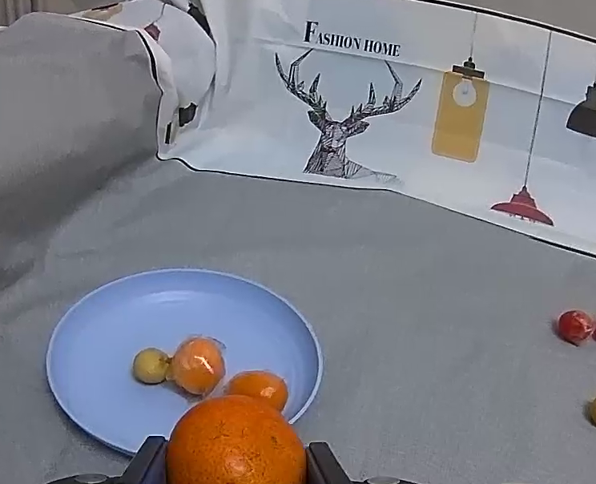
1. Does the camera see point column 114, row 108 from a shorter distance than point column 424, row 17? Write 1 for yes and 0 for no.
1
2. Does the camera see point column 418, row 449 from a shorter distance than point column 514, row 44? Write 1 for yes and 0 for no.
1
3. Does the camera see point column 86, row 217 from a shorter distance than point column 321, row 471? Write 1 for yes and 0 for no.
0
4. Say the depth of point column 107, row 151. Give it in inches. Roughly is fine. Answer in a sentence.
It's roughly 23 inches from the lens.
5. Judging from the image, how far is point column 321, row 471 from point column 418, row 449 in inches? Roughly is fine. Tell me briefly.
About 12 inches, straight-line.
